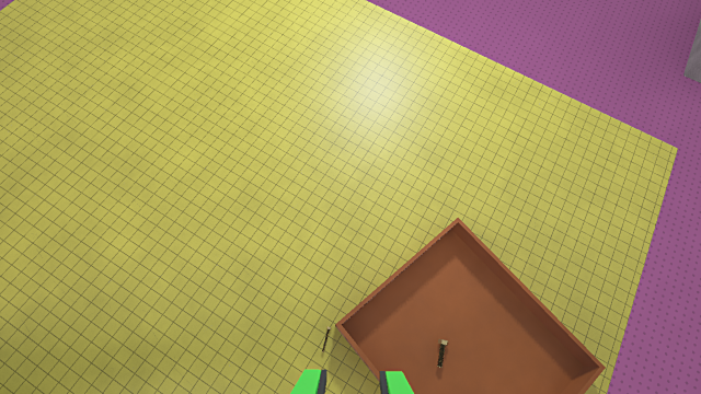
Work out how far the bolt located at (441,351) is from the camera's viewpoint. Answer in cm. Around 39.2 centimetres
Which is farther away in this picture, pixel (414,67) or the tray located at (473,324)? Pixel (414,67)
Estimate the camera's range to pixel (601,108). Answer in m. Around 1.448 metres
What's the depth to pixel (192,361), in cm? Around 38.6 centimetres
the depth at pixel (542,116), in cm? Around 52.0 centimetres
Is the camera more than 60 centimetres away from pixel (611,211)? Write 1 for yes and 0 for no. 0
